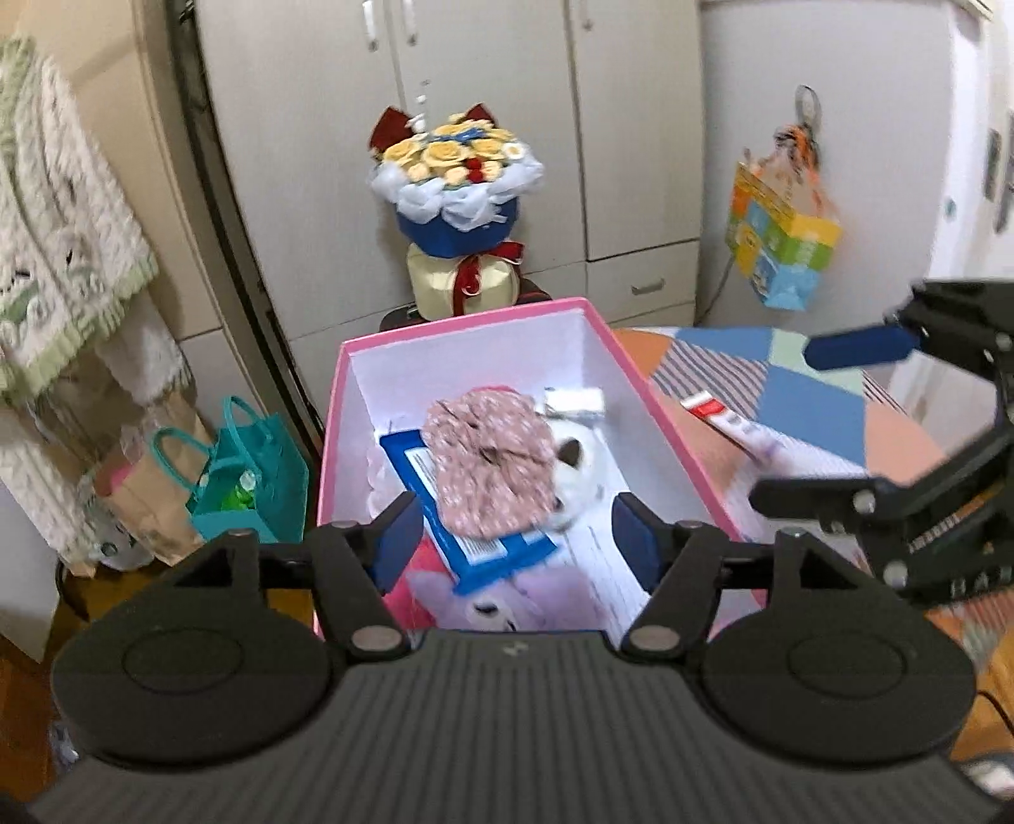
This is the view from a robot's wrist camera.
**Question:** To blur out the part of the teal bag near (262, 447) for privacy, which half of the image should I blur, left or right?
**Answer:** left

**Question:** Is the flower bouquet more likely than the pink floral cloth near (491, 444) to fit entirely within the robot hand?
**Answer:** no

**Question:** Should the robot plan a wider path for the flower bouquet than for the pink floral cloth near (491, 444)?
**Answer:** yes

